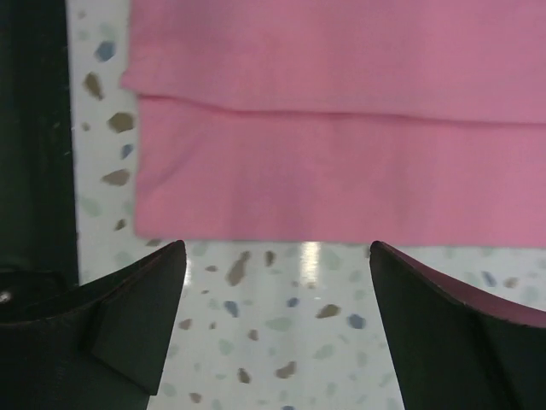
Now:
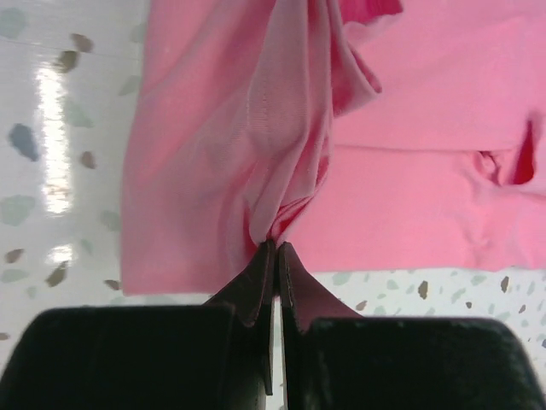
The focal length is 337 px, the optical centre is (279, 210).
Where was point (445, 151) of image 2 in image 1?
out of view
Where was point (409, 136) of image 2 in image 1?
out of view
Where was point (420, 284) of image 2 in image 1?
out of view
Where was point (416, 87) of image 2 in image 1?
out of view
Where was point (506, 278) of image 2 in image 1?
out of view
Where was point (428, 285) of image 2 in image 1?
out of view
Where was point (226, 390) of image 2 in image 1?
on the gripper
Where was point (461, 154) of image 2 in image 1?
out of view
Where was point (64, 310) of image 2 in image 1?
on the gripper
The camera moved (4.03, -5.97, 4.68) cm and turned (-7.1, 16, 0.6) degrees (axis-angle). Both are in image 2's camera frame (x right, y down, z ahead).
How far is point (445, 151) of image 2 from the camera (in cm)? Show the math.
Same point in image 1: out of view, so can't triangulate
Depth ≈ 26.1 cm
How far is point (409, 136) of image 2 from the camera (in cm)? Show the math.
Same point in image 1: out of view, so can't triangulate
Depth ≈ 24.3 cm
